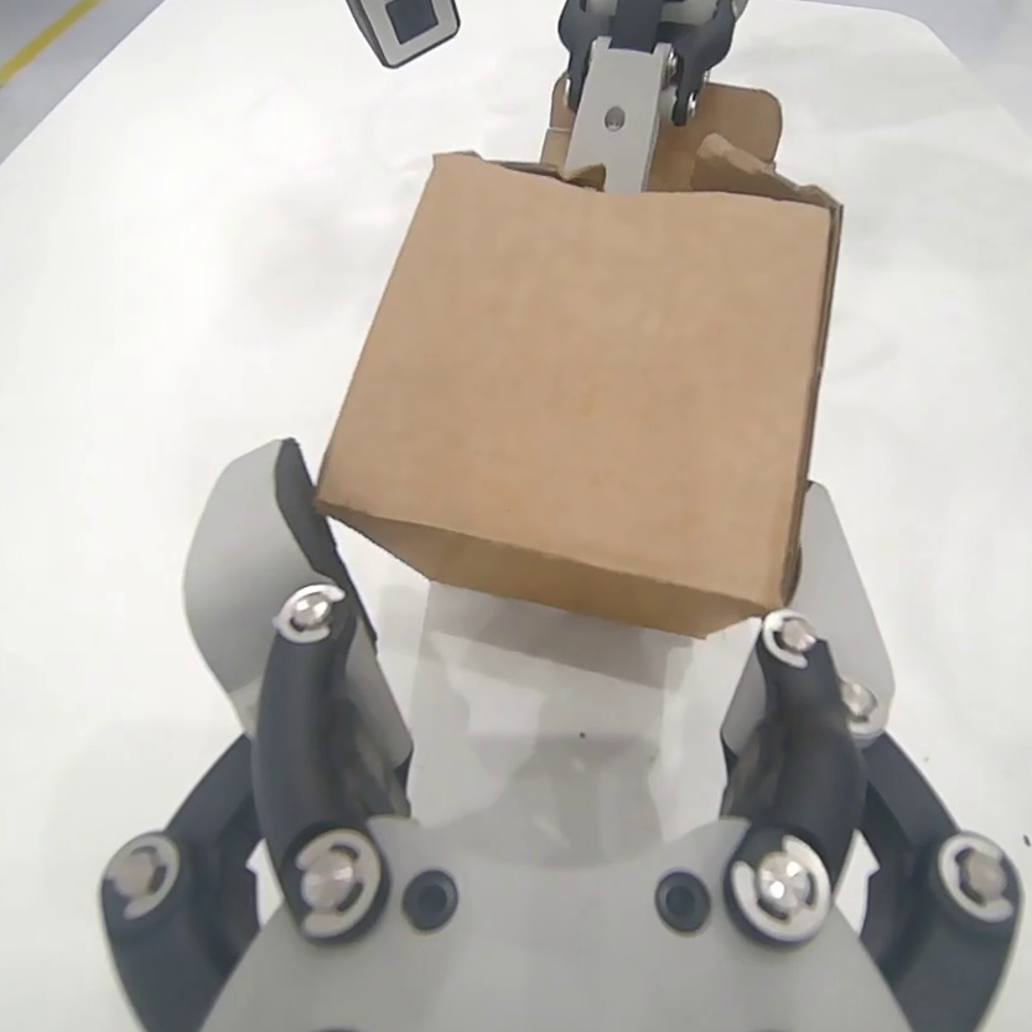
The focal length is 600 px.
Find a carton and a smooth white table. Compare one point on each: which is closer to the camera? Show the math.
Carton: at (577, 378), depth ≈ 10.6 cm
Smooth white table: at (53, 378), depth ≈ 21.2 cm
Depths: 10.6 < 21.2
Answer: carton
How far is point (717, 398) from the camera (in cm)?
10.5
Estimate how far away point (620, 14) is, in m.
0.16
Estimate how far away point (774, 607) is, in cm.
9.0
